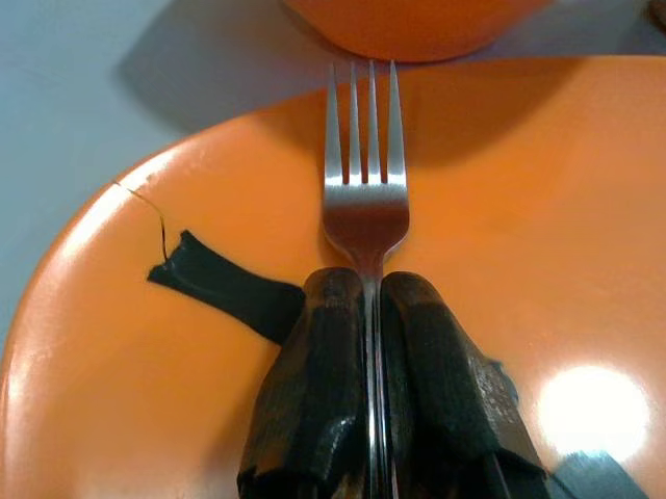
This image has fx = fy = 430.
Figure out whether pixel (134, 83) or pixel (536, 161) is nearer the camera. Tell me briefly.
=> Looks like pixel (536, 161).
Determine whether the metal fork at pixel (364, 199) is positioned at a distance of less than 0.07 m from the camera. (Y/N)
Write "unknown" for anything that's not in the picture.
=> N
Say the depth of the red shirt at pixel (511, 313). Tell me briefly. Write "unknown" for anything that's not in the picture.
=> unknown
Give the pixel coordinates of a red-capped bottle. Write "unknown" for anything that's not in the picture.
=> unknown
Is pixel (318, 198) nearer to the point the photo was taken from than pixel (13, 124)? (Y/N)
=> Y
